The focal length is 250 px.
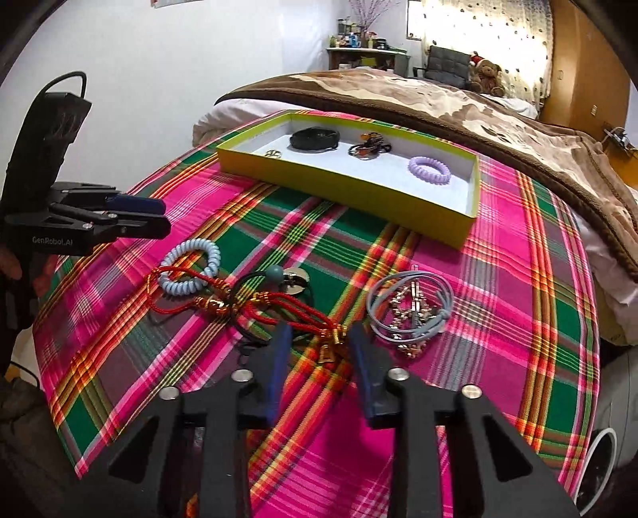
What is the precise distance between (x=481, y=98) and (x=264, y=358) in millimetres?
1881

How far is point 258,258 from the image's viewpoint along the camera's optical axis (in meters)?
0.177

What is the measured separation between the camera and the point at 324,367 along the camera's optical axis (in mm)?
125

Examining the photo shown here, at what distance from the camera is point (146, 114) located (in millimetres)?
897

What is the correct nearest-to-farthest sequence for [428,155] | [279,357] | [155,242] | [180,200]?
[279,357] < [155,242] < [180,200] < [428,155]

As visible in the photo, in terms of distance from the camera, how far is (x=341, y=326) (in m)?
0.137

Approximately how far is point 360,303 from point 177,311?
0.124 m

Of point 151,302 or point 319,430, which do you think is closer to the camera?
point 319,430

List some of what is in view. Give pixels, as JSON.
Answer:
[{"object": "dotted window curtain", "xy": [483, 36]}]

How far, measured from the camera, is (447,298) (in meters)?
0.134

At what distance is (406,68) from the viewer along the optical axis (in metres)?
1.709

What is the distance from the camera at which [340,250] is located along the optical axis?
0.178 m

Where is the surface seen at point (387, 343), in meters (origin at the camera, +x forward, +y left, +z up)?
(0.131, -0.040, -0.043)

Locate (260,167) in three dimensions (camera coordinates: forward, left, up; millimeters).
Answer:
(231, 58, 102)

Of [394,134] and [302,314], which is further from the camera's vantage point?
[394,134]

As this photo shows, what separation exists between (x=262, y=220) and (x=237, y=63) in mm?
1738

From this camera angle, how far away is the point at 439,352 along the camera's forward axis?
0.126 m

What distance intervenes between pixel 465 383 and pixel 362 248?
0.117 meters
